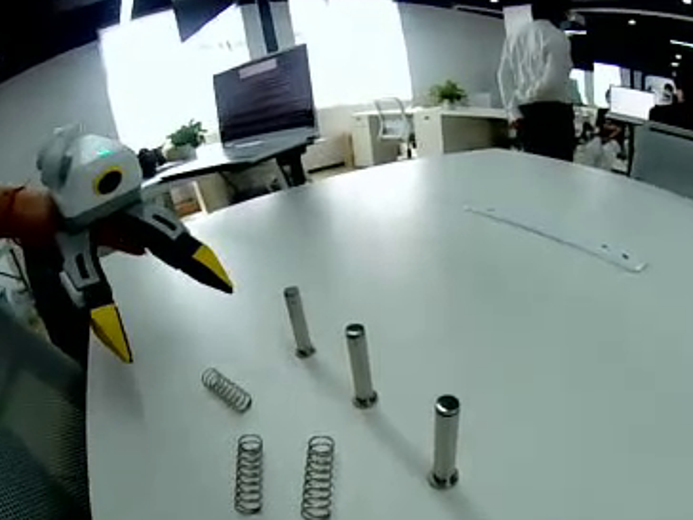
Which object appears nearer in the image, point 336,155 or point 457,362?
point 457,362

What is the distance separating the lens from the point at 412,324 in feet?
1.116

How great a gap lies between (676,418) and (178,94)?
4.461 meters

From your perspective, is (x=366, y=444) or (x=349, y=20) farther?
(x=349, y=20)

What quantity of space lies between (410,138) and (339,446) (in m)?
4.392

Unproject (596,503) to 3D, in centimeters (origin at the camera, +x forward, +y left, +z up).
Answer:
(15.7, -13.8, -12.0)

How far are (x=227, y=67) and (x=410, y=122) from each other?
2042 millimetres

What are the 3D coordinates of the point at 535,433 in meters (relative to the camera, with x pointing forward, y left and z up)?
(0.211, -0.118, -0.100)

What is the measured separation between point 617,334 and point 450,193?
0.469 metres

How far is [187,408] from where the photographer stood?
27.3 centimetres

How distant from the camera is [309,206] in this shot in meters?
0.745

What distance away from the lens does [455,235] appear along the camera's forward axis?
522 mm

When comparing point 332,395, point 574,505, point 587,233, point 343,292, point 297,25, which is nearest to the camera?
point 574,505

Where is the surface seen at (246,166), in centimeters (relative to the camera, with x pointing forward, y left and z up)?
(82.5, 20.6, 20.4)

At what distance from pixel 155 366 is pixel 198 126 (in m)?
3.187

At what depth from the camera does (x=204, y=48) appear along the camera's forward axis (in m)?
3.731

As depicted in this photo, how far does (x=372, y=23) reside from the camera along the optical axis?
4537 mm

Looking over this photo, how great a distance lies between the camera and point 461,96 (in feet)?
14.028

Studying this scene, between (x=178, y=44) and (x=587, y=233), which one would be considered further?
(x=178, y=44)

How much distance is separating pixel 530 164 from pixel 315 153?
4.021 metres

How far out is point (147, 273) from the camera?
1.887 ft

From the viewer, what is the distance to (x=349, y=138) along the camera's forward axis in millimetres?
4840

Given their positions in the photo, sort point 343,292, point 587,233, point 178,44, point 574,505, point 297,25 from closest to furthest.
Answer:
point 574,505 < point 343,292 < point 587,233 < point 178,44 < point 297,25
